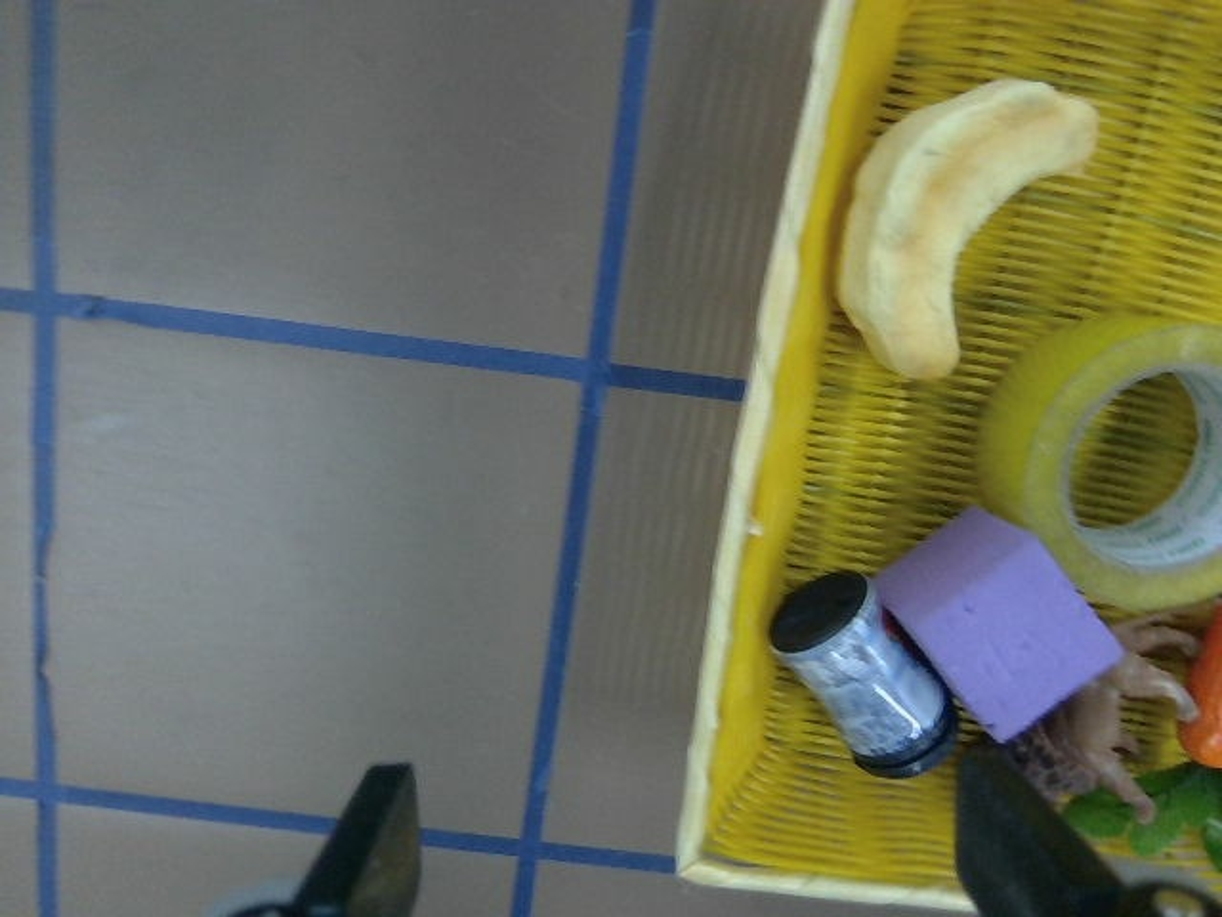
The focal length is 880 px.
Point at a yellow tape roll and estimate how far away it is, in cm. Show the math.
Pixel: (1152, 562)
Edges: (1099, 318), (1099, 600)
Span in the image = 600 - 318 = 282 px
True span ≈ 11.0 cm
Distance = focal length · true span / span in the image = 880 · 11.0 / 282 = 34.3 cm
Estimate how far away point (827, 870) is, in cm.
35.3
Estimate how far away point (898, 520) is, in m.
0.39
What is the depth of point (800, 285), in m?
0.31
